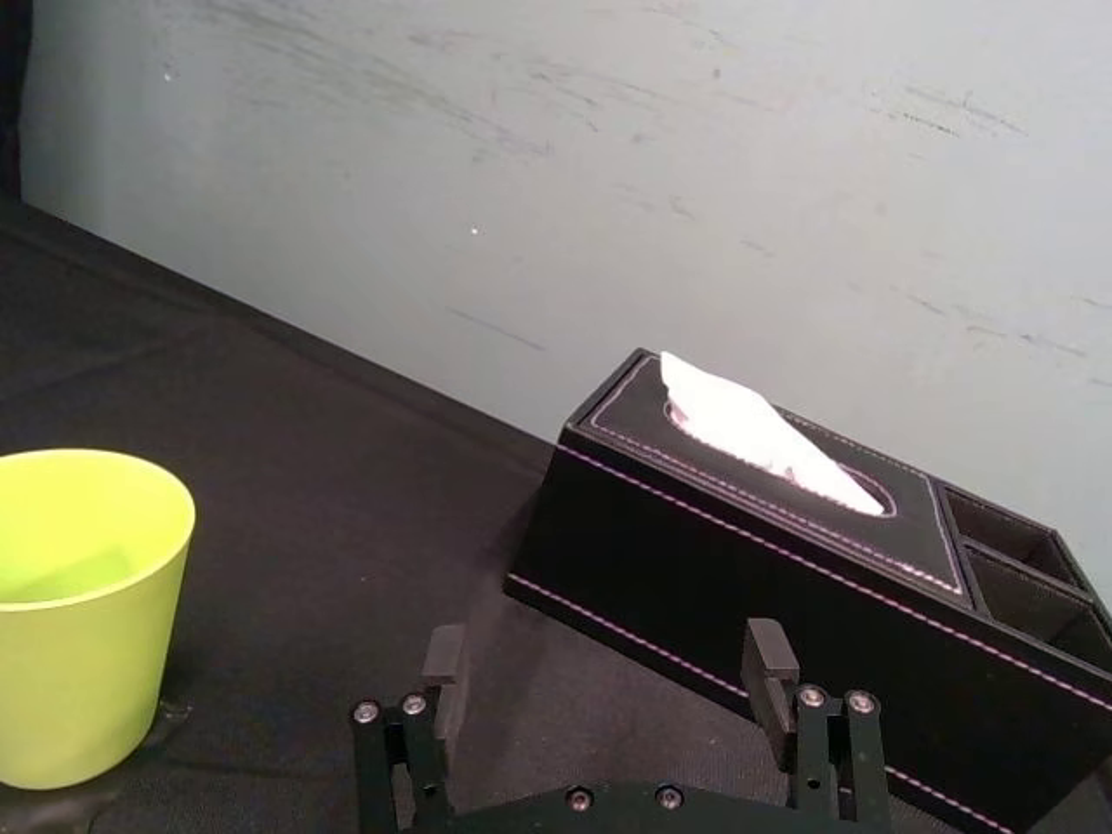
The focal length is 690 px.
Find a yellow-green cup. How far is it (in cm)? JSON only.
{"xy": [94, 522], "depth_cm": 20.8}
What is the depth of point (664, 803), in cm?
11.7
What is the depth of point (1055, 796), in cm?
26.6
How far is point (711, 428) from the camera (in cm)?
31.0
